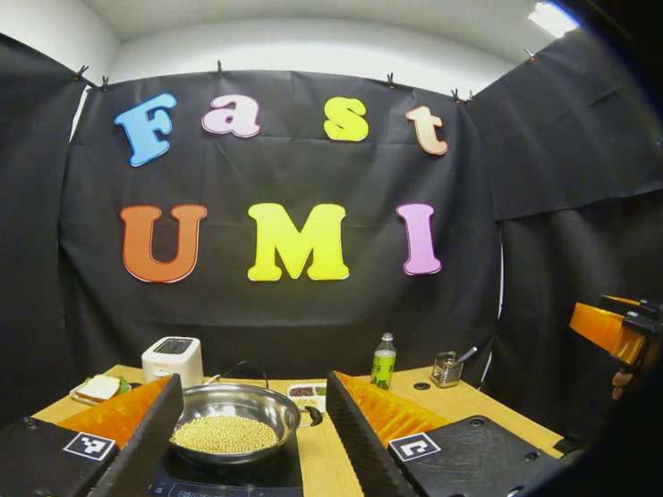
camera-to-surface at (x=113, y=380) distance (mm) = 483
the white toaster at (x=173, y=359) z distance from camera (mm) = 524
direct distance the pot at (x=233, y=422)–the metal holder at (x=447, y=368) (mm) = 582
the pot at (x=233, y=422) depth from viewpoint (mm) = 448
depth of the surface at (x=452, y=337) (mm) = 985
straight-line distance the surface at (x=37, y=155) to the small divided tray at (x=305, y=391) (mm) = 1231
